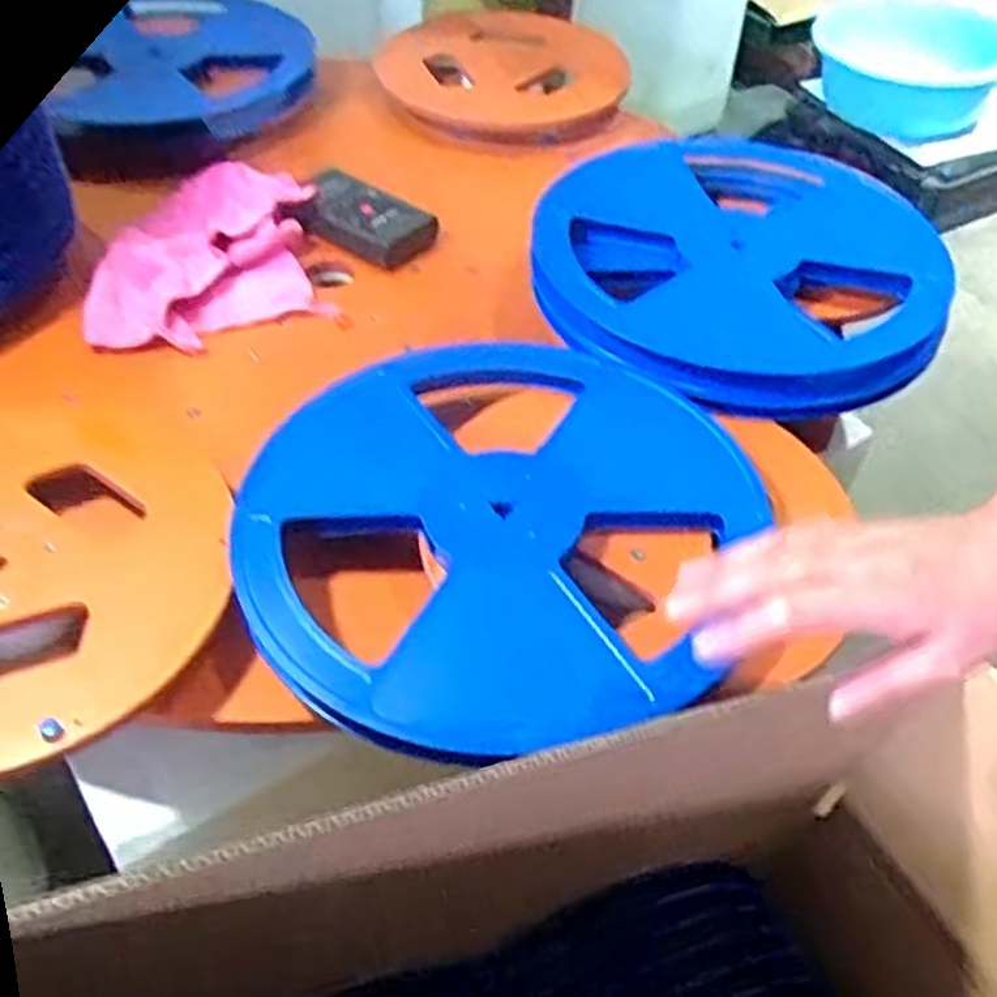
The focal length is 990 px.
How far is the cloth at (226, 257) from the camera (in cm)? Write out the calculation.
Endpoints: (81, 313), (340, 313)
True size ~ 22.8 cm
Size in pixels = 340 - 81 = 259 px
Depth = focal length * true size / size in pixels = 990 * 22.8 / 259 = 87.2 cm
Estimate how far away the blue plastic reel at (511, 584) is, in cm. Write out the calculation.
Endpoints: (229, 526), (772, 526)
True size ~ 33.9 cm
Size in pixels = 772 - 229 = 543 px
Depth = focal length * true size / size in pixels = 990 * 33.9 / 543 = 61.8 cm
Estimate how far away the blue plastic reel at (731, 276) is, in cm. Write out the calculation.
Endpoints: (532, 236), (948, 319)
True size ~ 34.3 cm
Size in pixels = sqrt((948 - 532)**2 + (319 - 236)**2) = 424 px
Depth = focal length * true size / size in pixels = 990 * 34.3 / 424 = 80.1 cm
